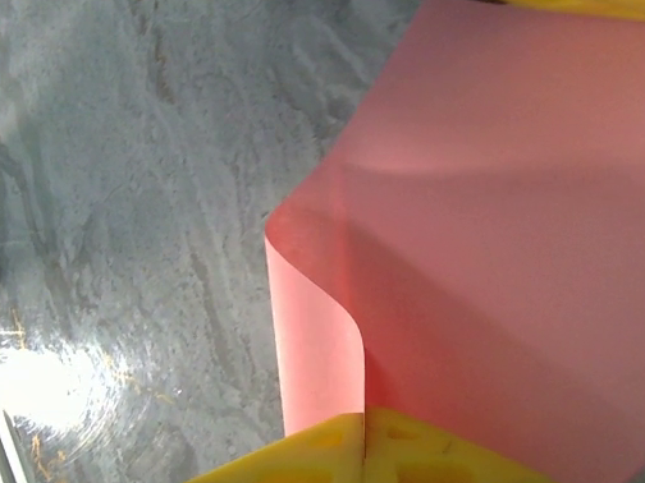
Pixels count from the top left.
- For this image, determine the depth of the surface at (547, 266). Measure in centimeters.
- 9.9 centimeters
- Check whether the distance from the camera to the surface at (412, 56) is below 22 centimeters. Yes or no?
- Yes
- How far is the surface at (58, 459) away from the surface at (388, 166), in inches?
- 7.2 inches
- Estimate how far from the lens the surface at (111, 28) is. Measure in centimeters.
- 21.9 centimeters
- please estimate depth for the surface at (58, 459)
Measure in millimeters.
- 207 millimeters
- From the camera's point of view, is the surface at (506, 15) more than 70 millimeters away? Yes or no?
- Yes
